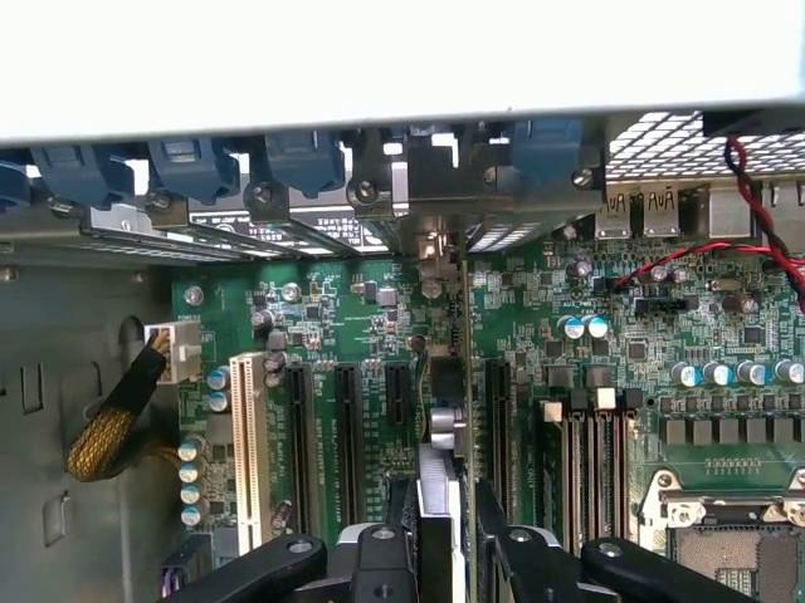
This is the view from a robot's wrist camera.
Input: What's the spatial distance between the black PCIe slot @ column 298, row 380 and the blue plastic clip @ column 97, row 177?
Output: I get 5.0 in.
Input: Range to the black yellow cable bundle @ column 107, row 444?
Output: Roughly 5.7 in.
